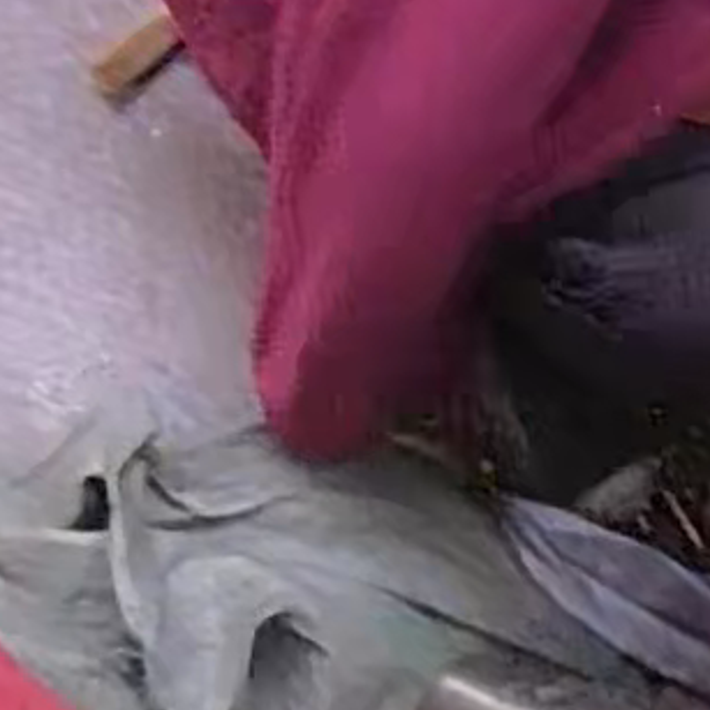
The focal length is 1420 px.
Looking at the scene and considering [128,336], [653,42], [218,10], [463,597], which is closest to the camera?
[653,42]

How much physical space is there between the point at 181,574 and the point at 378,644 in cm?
13.5

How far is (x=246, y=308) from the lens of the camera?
1.099 metres

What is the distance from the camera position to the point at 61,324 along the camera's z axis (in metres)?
1.094

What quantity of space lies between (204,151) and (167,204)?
5.4 cm

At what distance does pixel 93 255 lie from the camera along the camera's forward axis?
3.648ft

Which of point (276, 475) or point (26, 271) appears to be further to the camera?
point (26, 271)

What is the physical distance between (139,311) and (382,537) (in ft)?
0.920

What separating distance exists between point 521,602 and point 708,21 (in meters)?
0.427

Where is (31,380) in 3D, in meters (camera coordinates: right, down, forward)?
(-0.248, 0.020, 1.078)

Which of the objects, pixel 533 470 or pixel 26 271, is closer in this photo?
pixel 533 470

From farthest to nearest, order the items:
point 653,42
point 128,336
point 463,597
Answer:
point 128,336
point 463,597
point 653,42

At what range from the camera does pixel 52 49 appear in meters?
1.159

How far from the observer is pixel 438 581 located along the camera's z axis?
0.953 metres

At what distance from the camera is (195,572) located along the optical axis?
3.013ft

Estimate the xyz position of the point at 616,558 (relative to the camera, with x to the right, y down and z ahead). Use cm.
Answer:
(17.4, 13.5, 98.2)

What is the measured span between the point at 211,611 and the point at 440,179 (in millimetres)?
309

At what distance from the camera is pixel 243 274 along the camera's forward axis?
1106mm

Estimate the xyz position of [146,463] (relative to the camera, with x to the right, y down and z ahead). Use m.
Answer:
(-0.139, 0.072, 0.947)

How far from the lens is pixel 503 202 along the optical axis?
796 mm

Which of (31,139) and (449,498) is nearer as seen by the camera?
(449,498)

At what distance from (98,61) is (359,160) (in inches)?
17.68

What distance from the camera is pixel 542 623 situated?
0.954 meters
